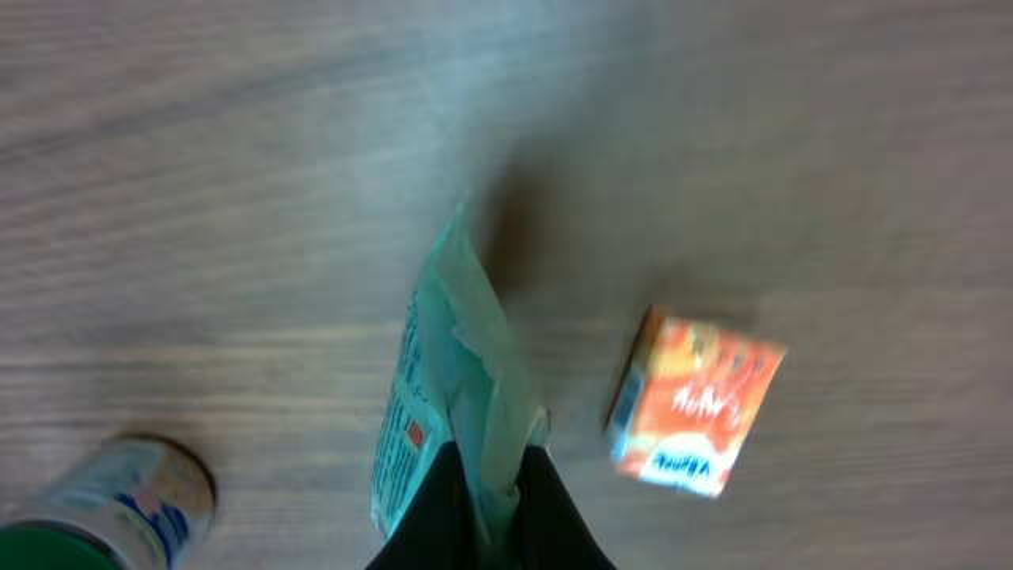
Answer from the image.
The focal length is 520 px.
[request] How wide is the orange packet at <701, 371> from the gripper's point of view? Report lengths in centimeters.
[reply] about 5.5 cm
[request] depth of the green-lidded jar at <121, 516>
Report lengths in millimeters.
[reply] about 209 mm
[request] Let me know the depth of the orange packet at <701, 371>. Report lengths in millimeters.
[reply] about 209 mm
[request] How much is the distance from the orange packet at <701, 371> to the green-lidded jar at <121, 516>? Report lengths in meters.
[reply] about 0.245 m
